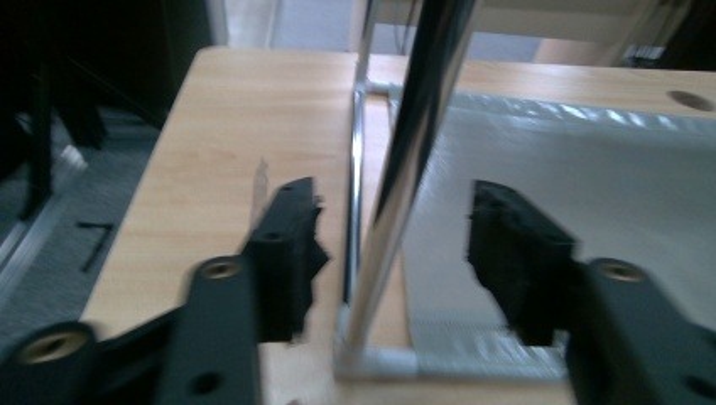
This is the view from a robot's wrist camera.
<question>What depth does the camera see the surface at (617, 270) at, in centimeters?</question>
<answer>It's 6.9 centimeters away.</answer>
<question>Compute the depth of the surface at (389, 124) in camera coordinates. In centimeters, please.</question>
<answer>It's about 31.0 centimeters away.</answer>
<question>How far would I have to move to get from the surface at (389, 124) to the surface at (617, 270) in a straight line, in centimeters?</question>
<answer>Estimated: 25.4 centimeters.</answer>
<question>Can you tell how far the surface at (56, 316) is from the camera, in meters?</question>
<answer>Close to 0.850 meters.</answer>
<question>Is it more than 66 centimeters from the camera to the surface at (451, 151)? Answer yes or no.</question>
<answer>no</answer>
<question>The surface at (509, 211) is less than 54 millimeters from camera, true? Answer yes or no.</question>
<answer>no</answer>
